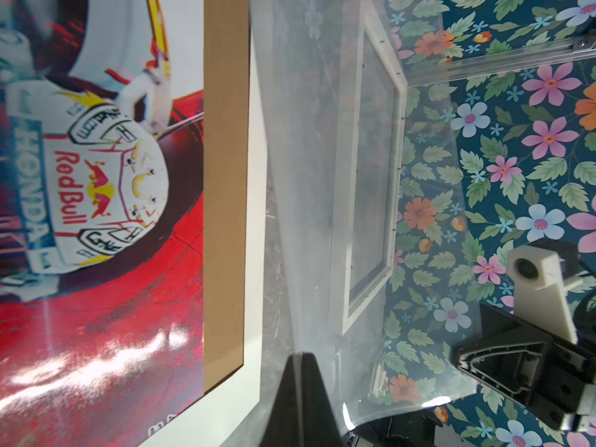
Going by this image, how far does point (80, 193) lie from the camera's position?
115 millimetres

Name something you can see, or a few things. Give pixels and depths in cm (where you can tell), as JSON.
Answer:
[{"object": "brown backing board", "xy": [225, 194], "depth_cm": 18.6}, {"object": "clear sheet", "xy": [308, 232]}]

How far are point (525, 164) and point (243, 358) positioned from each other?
769 mm

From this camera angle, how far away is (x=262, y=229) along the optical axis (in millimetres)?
226

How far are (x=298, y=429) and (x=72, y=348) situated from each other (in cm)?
11.9

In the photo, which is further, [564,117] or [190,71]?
[564,117]

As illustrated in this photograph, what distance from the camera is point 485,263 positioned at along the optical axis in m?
0.65

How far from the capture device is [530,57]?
59.2 centimetres

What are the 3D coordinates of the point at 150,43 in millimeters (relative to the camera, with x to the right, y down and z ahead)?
(-78, -89, 135)

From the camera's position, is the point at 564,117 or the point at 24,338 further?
the point at 564,117

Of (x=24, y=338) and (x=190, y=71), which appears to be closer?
(x=24, y=338)

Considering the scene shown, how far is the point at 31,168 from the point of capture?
0.10m

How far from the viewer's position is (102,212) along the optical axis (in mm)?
123

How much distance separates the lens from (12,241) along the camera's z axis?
0.10 metres

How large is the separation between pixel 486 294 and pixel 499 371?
51.6cm

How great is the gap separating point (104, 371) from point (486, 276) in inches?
31.44

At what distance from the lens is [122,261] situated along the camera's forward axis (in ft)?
0.43

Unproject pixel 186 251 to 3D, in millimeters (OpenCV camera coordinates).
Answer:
(-72, 17, 163)
